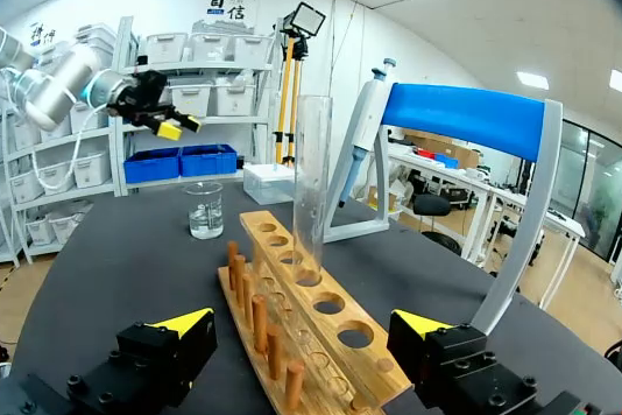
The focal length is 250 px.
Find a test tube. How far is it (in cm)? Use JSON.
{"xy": [313, 112], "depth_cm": 13.1}
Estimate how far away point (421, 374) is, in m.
0.069
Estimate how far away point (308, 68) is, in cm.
218.7
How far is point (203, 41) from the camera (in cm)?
126.7
